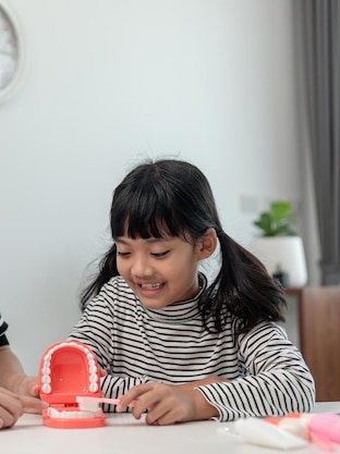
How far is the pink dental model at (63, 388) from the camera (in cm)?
137.8
